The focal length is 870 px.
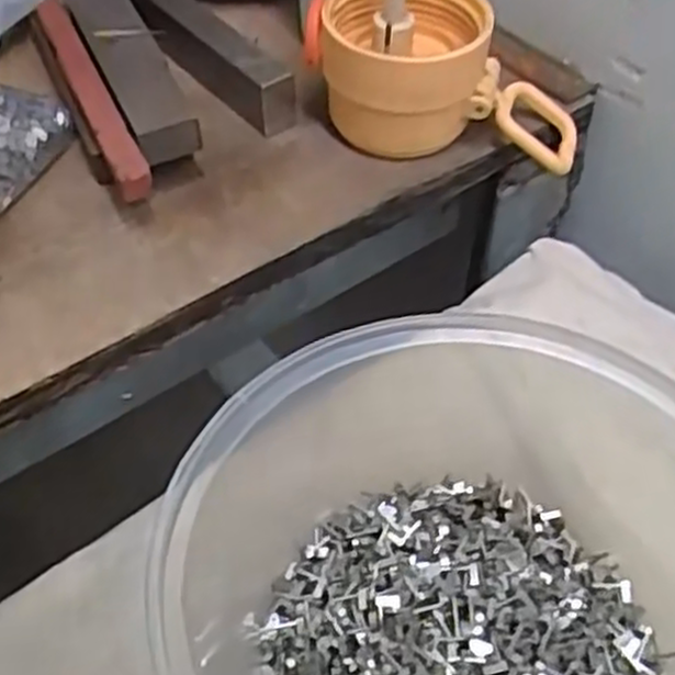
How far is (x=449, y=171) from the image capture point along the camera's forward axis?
1.129 feet

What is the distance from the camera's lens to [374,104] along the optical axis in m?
0.328

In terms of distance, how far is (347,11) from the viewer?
0.344 m

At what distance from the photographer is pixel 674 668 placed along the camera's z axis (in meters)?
0.221

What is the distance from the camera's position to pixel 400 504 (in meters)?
0.257

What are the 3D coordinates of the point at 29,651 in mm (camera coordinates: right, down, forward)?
(-89, 91, 249)

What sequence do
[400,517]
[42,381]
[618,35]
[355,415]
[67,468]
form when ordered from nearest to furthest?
[400,517] < [42,381] < [355,415] < [618,35] < [67,468]

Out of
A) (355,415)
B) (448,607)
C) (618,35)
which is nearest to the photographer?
(448,607)

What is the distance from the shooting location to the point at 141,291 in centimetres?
30.3

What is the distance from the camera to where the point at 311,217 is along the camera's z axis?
323mm

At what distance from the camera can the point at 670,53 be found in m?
0.363

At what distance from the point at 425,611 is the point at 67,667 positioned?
10.3 centimetres

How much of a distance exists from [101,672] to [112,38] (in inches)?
9.60

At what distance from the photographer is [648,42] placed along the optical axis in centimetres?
35.8

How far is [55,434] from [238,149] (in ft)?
0.441

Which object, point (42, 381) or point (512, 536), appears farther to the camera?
point (42, 381)

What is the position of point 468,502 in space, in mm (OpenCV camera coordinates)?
(39, 49, 256)

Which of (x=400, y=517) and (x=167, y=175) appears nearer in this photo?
(x=400, y=517)

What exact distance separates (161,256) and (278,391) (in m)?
0.114

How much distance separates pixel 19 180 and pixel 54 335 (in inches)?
3.11

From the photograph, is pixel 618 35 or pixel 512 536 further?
pixel 618 35

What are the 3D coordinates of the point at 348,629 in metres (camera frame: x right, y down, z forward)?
(0.003, 0.078, 0.231)

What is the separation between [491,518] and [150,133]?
0.181 meters
